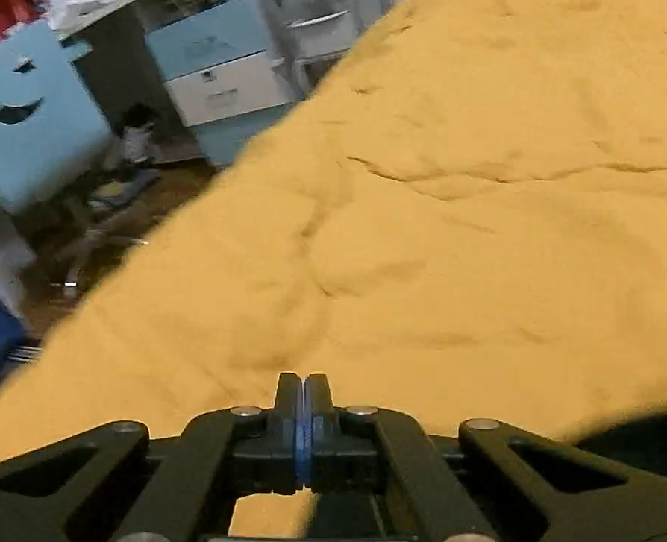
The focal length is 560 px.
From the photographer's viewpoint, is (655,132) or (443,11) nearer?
(655,132)

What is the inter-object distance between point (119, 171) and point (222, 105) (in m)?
0.698

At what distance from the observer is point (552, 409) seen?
0.254 meters

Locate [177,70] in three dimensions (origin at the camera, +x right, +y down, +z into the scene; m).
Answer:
(-0.520, -0.672, 1.730)

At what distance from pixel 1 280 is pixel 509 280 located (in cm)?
189.8

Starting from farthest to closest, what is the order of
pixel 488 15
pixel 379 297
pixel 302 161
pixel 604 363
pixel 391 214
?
pixel 488 15 > pixel 302 161 > pixel 391 214 > pixel 379 297 > pixel 604 363

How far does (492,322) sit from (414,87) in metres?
0.304

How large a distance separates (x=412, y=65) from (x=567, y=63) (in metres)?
0.173

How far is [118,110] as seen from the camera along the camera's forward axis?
1.989 m

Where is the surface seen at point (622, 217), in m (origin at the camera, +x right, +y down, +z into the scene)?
(0.193, -0.034, 0.335)

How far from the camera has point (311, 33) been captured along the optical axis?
1.487 metres

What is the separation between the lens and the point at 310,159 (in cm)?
46.6

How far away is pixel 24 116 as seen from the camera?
132.3 cm

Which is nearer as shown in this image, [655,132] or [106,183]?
[655,132]

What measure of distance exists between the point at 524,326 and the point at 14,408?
1.020 ft

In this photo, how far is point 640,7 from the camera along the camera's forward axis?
62.8 centimetres

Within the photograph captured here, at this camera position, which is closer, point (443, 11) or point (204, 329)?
point (204, 329)

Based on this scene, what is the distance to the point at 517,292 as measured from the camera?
316 millimetres

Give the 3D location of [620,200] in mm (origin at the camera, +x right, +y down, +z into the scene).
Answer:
(199, -47, 348)

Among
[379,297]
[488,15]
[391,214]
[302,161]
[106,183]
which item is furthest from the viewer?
[106,183]

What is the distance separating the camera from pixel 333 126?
49.7 cm

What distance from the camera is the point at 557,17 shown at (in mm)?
644

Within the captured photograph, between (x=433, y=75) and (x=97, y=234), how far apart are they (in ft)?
5.298
